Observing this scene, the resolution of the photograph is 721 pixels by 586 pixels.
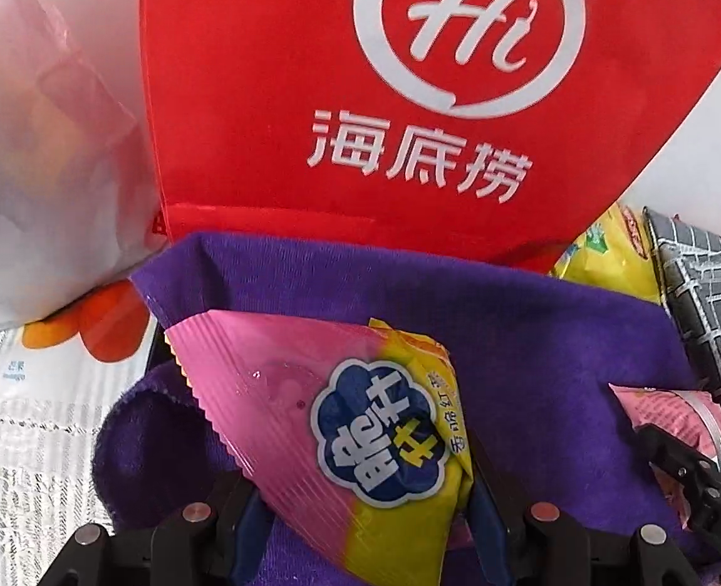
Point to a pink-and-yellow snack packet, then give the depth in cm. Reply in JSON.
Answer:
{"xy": [351, 444], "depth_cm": 8.4}

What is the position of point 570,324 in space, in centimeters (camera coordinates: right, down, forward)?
(13.5, 1.7, 22.1)

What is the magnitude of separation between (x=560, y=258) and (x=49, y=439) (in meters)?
0.304

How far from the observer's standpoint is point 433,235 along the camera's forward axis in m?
0.186

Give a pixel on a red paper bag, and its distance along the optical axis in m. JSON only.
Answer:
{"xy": [439, 62], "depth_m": 0.118}

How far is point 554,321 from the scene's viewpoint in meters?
0.219

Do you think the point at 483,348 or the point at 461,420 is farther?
the point at 483,348

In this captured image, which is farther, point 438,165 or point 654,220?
point 654,220

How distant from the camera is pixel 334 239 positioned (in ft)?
0.603

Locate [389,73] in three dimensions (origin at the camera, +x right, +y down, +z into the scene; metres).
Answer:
(0.010, -0.079, 0.121)

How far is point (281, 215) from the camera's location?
17.2 centimetres

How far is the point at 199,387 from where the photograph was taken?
0.090m

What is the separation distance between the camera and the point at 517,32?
0.105 metres

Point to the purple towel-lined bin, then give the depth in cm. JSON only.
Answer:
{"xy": [533, 344], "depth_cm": 21.2}

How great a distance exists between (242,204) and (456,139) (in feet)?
0.314

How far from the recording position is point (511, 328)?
213 mm

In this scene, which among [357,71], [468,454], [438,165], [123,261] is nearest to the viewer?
[468,454]

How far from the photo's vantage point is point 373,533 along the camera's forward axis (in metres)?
0.079

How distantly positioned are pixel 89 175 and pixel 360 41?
0.419ft

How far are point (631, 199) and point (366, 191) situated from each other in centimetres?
29.7
